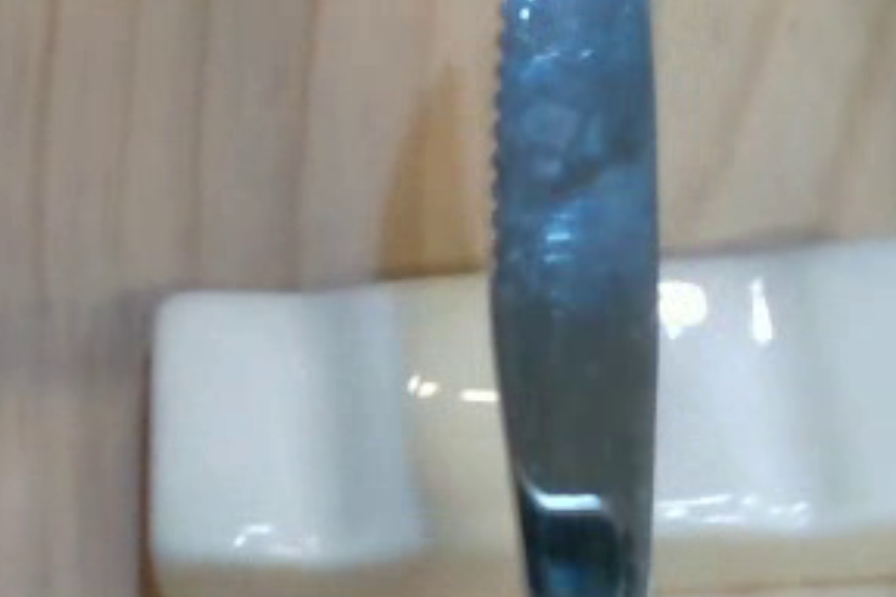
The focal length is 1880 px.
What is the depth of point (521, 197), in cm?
16.4
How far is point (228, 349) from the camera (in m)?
0.25
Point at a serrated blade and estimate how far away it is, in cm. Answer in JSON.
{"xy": [570, 259], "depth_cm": 16.5}
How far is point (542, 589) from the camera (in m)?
0.17
